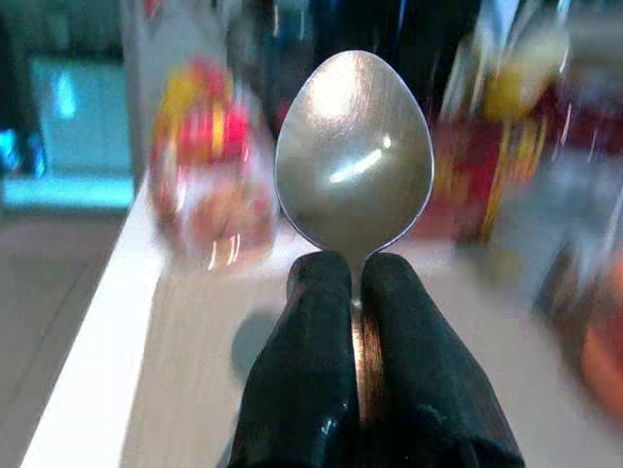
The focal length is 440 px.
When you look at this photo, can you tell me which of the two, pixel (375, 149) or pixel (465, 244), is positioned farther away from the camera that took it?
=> Pixel (465, 244).
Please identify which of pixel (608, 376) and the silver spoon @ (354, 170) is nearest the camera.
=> The silver spoon @ (354, 170).
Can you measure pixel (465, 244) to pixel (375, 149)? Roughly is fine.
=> 0.33 metres.
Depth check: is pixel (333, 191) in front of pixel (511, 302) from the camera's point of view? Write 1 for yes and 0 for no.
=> 1
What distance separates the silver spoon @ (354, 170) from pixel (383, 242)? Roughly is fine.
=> 0.02 metres.
